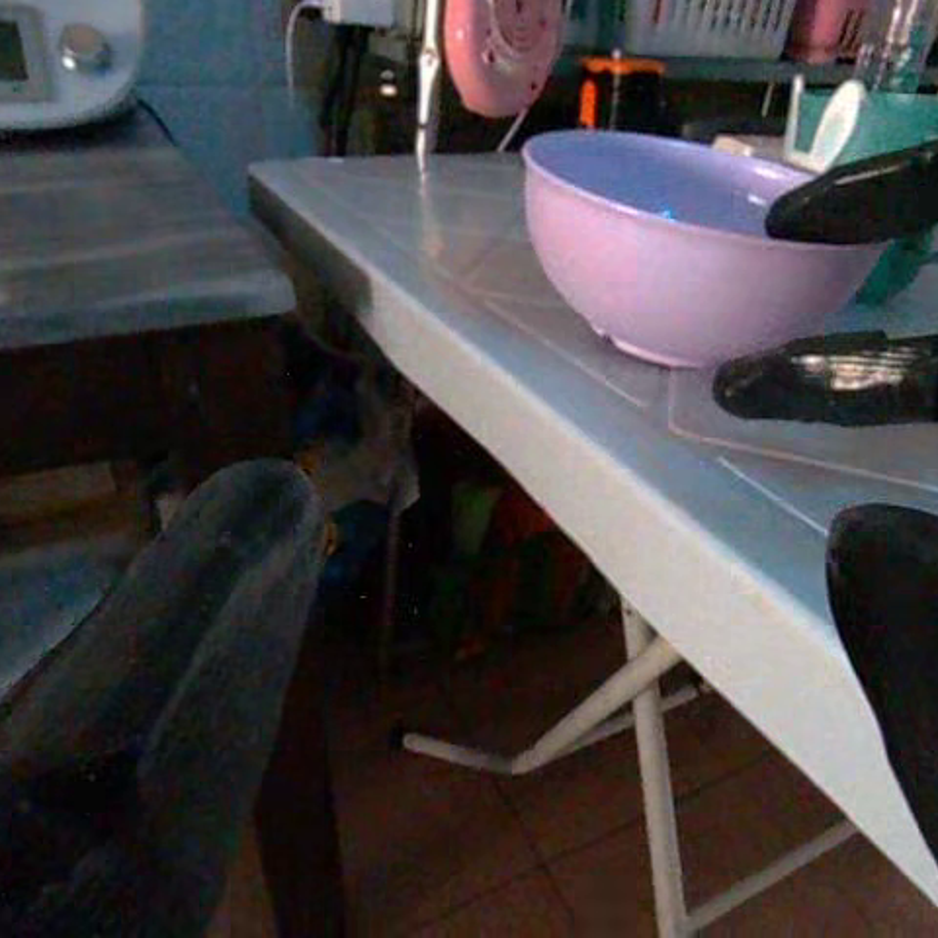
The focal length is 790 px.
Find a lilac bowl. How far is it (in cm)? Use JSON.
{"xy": [649, 235], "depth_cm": 24.9}
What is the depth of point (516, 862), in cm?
87.9
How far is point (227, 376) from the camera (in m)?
0.402
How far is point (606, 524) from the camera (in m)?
0.256
